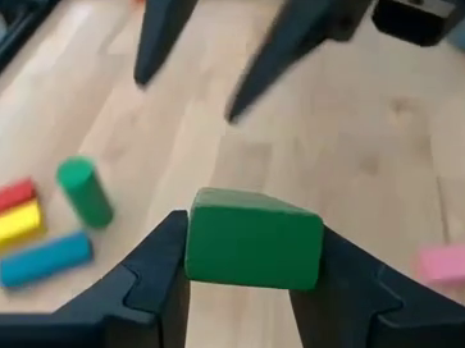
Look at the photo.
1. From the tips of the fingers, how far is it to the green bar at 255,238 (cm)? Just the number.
3.6
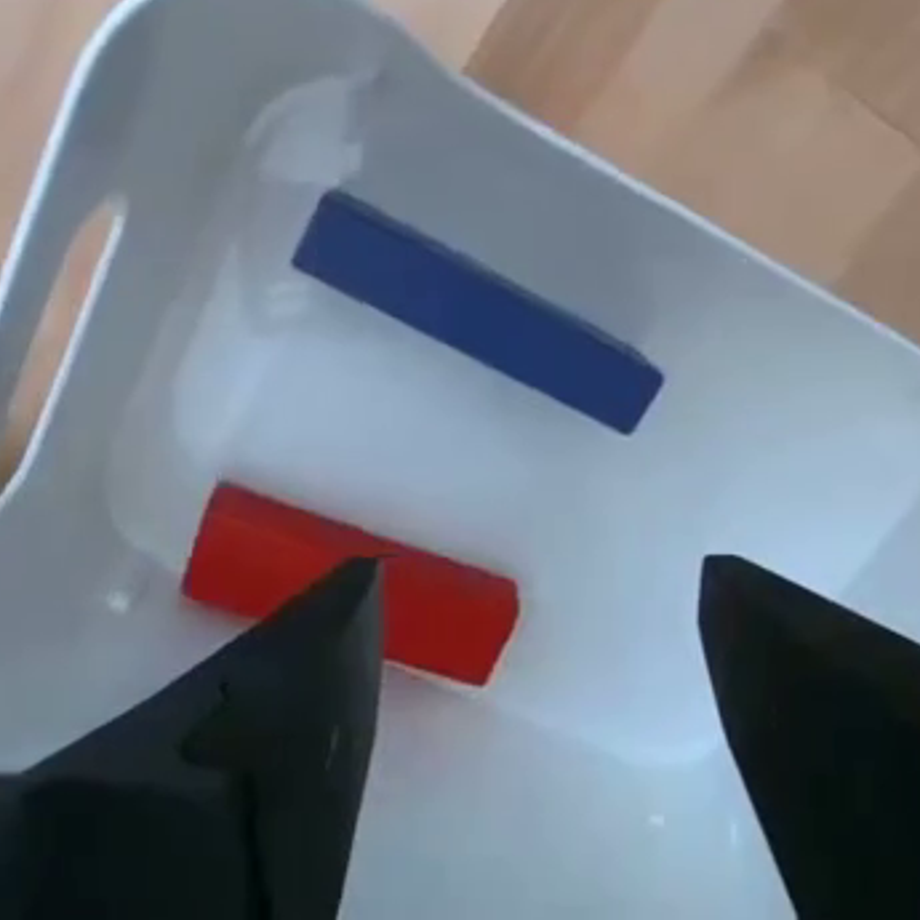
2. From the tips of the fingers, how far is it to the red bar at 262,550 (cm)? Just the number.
10.0
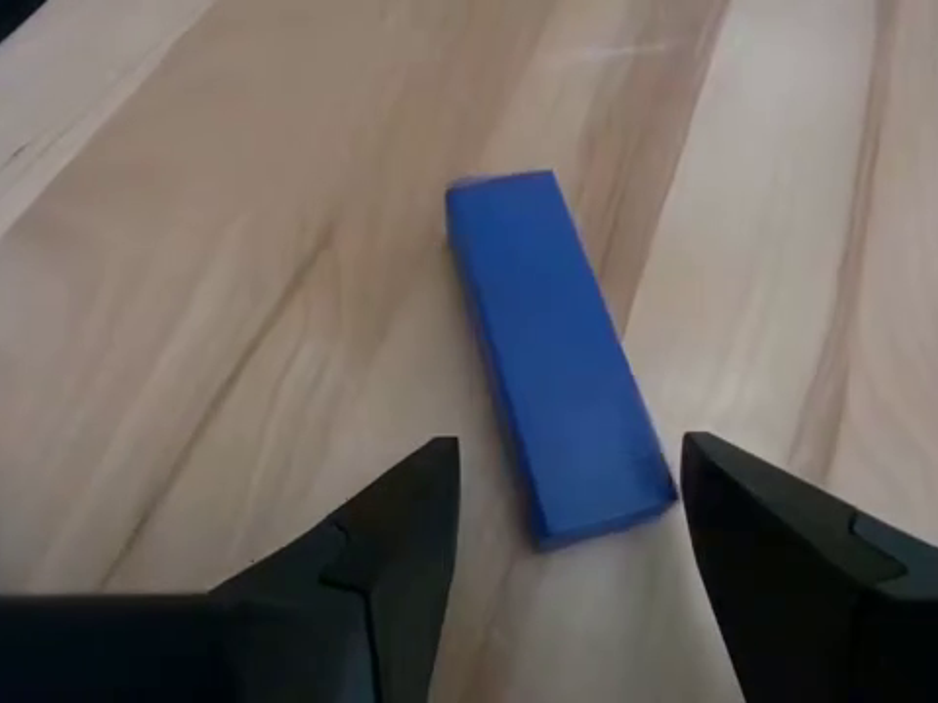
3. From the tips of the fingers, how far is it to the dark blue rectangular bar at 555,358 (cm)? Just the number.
1.9
